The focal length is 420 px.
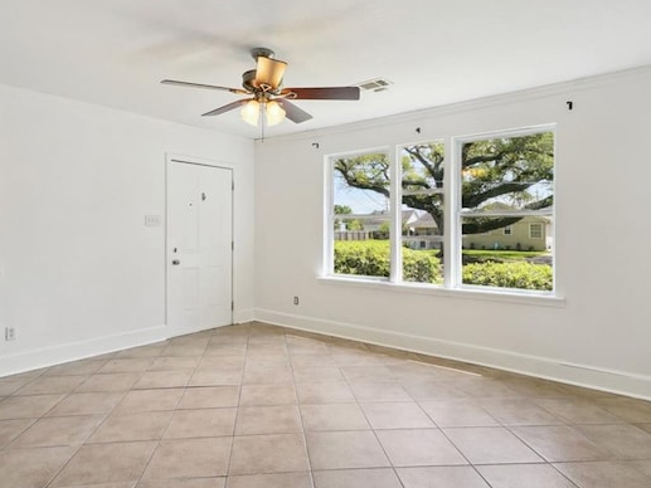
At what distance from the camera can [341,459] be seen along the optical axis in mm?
2281

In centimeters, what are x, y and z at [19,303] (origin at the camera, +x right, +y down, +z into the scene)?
(-275, 54, 364)

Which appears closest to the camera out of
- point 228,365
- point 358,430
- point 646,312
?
point 358,430

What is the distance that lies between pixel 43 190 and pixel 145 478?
294 cm

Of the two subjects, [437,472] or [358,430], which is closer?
[437,472]

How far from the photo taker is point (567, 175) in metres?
3.57

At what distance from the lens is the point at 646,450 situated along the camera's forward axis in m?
2.42

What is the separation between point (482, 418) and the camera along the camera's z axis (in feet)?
9.27

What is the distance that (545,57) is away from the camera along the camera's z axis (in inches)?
120

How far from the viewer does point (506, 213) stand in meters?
3.97

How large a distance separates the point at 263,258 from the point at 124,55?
3223 mm

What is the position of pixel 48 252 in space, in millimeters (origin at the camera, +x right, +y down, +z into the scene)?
(-2598, 77, 3818)

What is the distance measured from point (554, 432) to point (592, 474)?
0.47 metres

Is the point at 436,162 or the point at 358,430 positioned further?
the point at 436,162

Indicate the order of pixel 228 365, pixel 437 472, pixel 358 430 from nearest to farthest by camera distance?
pixel 437 472 → pixel 358 430 → pixel 228 365

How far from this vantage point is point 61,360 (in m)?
3.88

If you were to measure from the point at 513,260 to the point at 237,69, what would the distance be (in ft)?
9.78

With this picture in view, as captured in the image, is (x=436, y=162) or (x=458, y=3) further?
(x=436, y=162)

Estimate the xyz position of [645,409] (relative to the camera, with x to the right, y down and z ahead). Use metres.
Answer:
(2.27, 1.18, 3.01)

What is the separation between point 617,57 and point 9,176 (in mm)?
4935

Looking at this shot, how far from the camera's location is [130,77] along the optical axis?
340cm

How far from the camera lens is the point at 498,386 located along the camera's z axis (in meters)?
3.42

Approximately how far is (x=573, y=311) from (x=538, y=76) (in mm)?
1956
